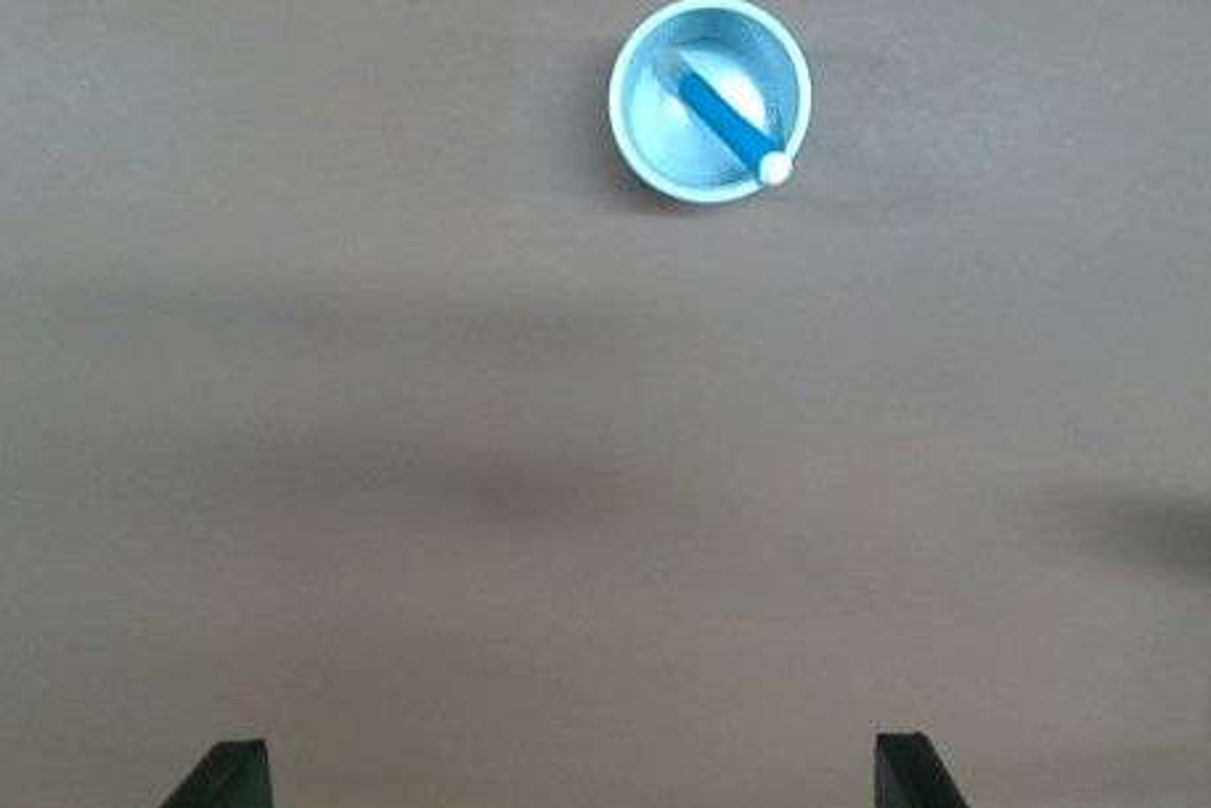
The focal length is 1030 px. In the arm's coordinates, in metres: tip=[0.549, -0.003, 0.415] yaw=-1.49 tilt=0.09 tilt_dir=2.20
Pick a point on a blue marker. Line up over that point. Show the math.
Blue marker: at (769, 162)
Spot straight below the gripper: (673, 370)
Gap right in the picture ≈ 0.046 m
Gap up in the picture ≈ 0.109 m
Picture right, in the arm's axes = (cos(yaw), sin(yaw)) = (cos(-1.49), sin(-1.49)) = (0.081, -0.997)
Picture up, in the arm's axes = (-sin(yaw), cos(yaw)) = (0.997, 0.081)
Move = gap right × picture right + gap up × picture up = 0.046 × (0.081, -0.997) + 0.109 × (0.997, 0.081) = (0.112, -0.037) m
Goal = tip + move = (0.549, -0.003) + (0.112, -0.037) = (0.661, -0.040) m
Distance to move = √(0.112² + (-0.037)²) = 0.118 m
Already lined up (within 0.02 m)? 0.118 ≥ 0.02, so no
